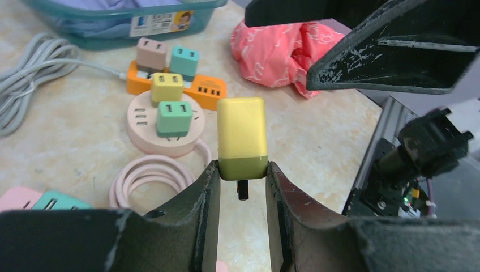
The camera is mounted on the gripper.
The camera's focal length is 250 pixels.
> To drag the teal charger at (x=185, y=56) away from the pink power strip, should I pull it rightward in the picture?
yes
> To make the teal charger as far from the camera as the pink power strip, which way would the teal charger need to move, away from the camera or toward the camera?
toward the camera
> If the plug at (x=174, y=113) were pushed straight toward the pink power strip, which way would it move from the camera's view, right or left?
left
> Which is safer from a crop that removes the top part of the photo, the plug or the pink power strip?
the pink power strip
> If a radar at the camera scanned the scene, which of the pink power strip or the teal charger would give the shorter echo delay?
the pink power strip
